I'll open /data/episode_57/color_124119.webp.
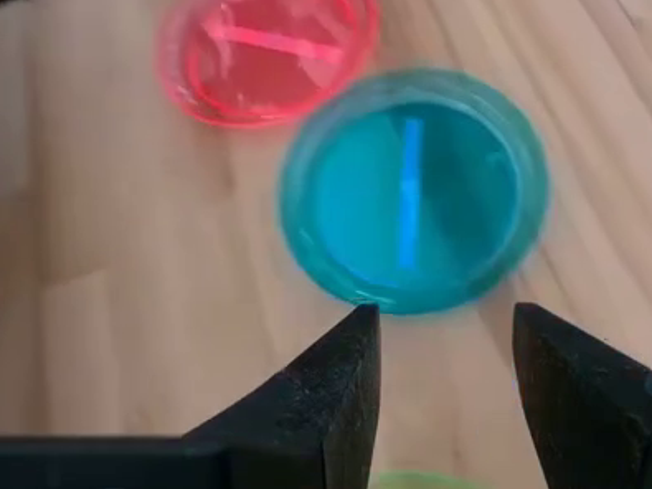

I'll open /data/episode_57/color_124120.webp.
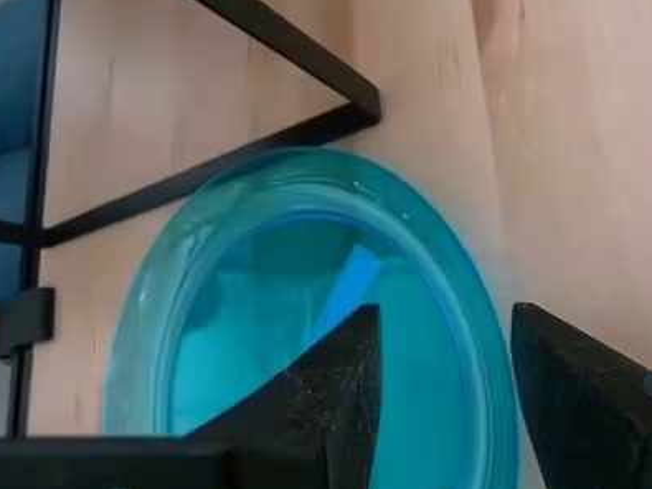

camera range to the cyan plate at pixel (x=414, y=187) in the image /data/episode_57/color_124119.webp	32.2cm
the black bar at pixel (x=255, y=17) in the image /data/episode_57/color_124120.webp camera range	13.4cm
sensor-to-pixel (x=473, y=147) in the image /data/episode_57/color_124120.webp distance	14.7cm
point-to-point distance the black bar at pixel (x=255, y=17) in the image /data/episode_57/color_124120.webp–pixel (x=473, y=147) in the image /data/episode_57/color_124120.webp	6.7cm
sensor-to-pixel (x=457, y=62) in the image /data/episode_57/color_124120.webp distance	15.4cm
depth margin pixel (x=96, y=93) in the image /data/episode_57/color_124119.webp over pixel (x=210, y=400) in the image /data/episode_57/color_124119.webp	10.1cm
